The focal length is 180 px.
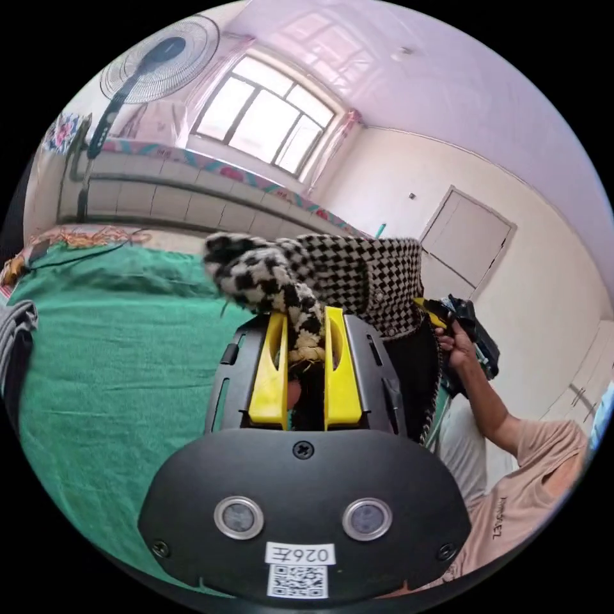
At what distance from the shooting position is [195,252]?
2.132 feet

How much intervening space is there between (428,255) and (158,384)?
138.86 inches

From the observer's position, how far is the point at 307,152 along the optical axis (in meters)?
3.108

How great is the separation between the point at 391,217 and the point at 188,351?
3.752m

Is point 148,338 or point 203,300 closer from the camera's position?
point 148,338

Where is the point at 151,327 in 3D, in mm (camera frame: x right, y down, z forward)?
(-362, 33, 319)

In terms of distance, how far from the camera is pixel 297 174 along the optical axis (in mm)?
3411

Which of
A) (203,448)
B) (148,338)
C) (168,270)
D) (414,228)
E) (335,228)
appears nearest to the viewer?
(203,448)

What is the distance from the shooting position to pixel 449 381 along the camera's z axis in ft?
2.400

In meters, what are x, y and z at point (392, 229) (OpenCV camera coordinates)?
(1.587, -1.575, 3.010)

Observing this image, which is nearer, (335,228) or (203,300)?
(203,300)

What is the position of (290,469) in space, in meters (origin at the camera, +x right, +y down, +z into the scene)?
(-0.006, 0.047, 0.042)

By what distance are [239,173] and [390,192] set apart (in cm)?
315.5

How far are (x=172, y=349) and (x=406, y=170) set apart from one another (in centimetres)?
432.0

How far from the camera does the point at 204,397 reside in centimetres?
27.8

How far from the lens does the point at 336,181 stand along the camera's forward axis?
3.661m

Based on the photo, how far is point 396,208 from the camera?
9.463 feet

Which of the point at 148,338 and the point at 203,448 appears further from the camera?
the point at 148,338

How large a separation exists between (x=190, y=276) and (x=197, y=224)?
951 millimetres

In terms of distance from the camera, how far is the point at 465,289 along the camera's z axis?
225.2 centimetres

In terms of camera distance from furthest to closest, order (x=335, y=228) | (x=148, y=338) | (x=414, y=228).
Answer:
(x=414, y=228), (x=335, y=228), (x=148, y=338)

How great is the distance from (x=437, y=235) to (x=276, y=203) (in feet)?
9.042

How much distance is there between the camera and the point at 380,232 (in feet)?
9.936
